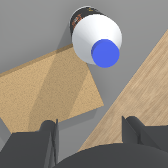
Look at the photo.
How far is the bottle near (94,33) from where the picture was taken, in millimeters? Answer in a sentence.
Looking through the camera, the bottle near (94,33) is about 247 mm away.
Is the point at (165,95) or is the box near (43,90) the farther one from the camera? Answer in a sentence.
Looking at the point at (165,95) and the box near (43,90), the one further back is the point at (165,95).
What's the 3D distance the point at (50,74) to the box near (43,90), in millimeters? Answer in a sentence.
The Euclidean distance from the point at (50,74) to the box near (43,90) measures 41 mm.
Please report the distance between the lens and the point at (50,74). Use millimeters. Answer in a sentence.
The range from the camera to the point at (50,74) is 408 mm.
In terms of distance from the camera, by what margin does the point at (60,128) exceed the point at (64,98), in millimeters? Answer in a sentence.
The difference in camera distance, the point at (60,128) minus the point at (64,98), is 71 mm.
What depth does the camera see the point at (64,140) at, in millimeters? Answer in a sentence.
Looking through the camera, the point at (64,140) is about 525 mm away.
